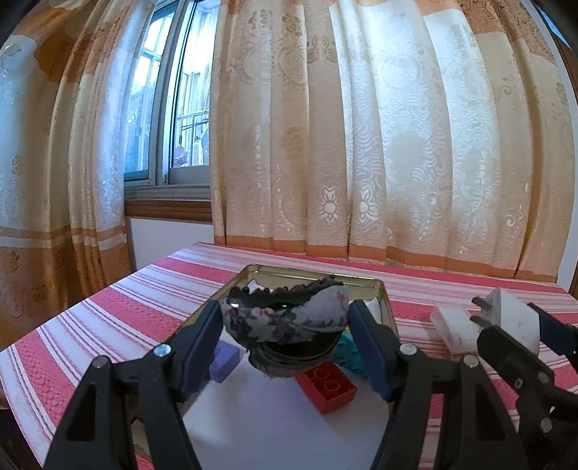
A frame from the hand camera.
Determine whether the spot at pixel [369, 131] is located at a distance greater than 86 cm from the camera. no
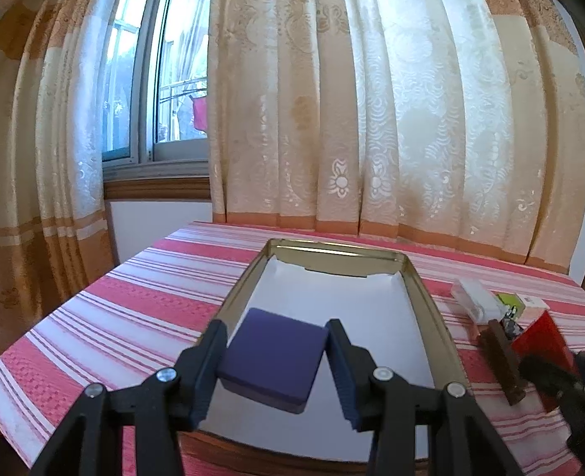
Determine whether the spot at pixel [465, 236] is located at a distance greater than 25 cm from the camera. yes
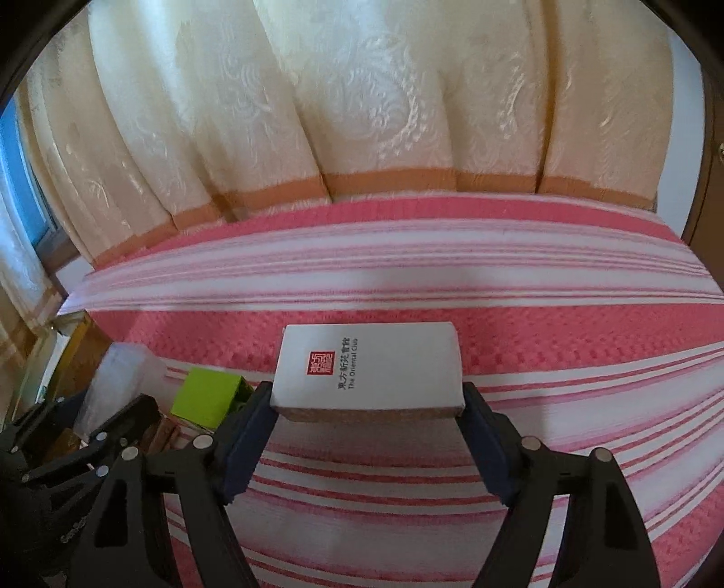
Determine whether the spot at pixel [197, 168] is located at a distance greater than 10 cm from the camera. yes
